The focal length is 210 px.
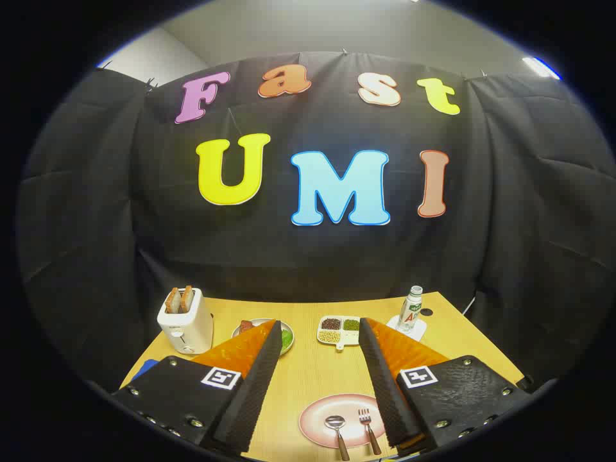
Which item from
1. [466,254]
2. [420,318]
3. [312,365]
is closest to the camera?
[312,365]

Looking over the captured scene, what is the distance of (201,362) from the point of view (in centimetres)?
7.4

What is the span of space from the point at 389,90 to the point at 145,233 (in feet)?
4.323

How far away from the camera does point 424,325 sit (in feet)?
1.952

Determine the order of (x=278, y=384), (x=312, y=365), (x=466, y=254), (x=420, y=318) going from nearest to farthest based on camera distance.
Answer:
(x=278, y=384), (x=312, y=365), (x=420, y=318), (x=466, y=254)

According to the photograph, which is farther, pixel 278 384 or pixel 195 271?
pixel 195 271

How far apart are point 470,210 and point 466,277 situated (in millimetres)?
375

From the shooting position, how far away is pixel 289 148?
716mm

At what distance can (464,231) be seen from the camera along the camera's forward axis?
754 mm

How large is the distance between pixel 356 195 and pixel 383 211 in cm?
12.5

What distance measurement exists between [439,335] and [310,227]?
654 mm

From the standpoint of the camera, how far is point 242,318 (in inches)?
27.43

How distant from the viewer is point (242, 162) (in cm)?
72.5

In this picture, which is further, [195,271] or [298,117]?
[195,271]

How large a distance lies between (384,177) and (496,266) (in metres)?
0.699

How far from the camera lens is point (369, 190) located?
2.423 ft

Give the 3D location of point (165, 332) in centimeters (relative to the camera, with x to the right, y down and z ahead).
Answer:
(-41.3, 31.9, 42.8)

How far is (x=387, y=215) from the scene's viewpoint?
0.757 meters

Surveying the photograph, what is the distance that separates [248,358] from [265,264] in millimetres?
731

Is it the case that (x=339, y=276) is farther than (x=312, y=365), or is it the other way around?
(x=339, y=276)

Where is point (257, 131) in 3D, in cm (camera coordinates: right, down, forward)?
(-19.7, -43.5, 70.2)

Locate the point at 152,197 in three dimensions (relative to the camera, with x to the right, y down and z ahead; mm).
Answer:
(-705, -178, 749)

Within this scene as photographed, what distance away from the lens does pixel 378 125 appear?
687mm
